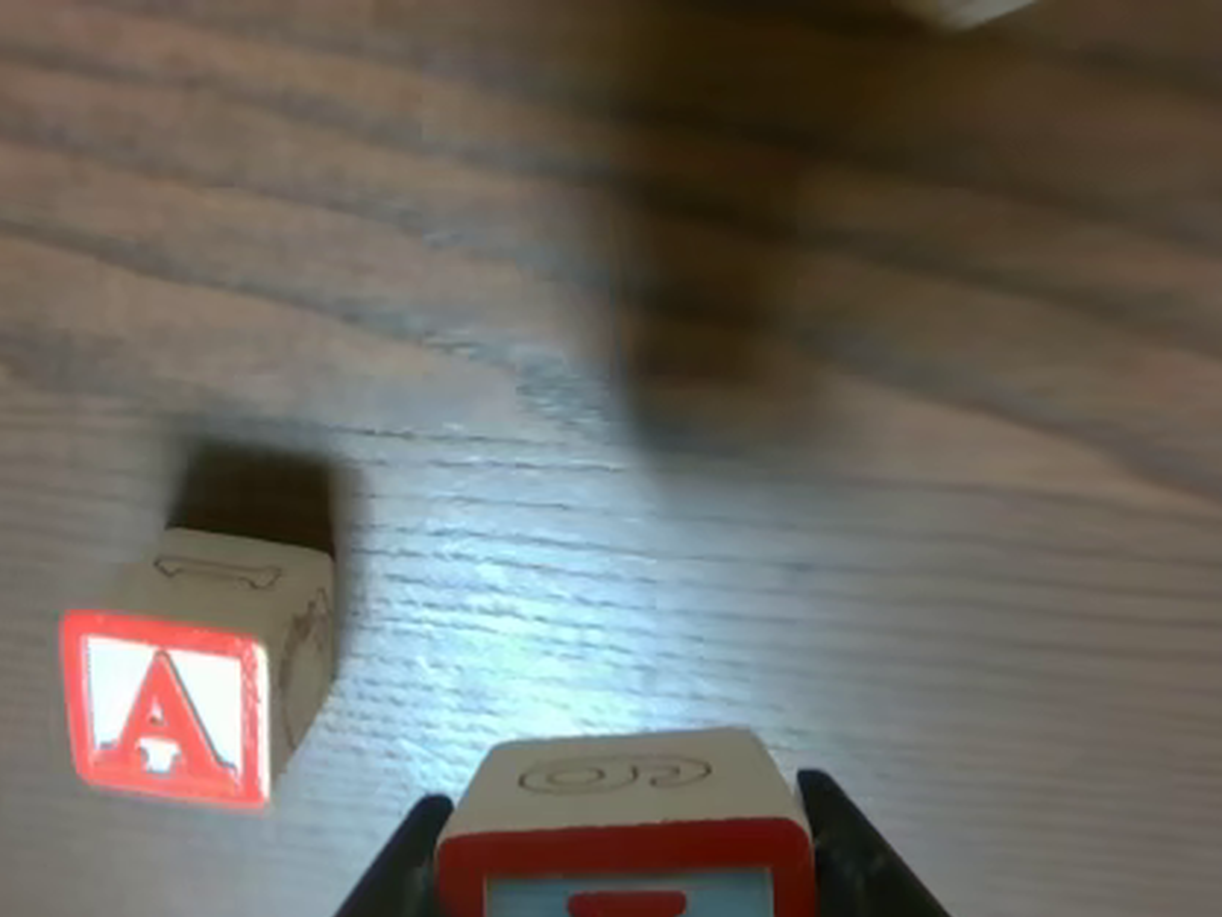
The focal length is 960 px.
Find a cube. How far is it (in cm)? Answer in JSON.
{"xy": [203, 646], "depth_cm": 12.9}
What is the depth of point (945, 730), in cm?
16.1
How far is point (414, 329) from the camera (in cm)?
14.2
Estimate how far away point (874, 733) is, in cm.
16.2
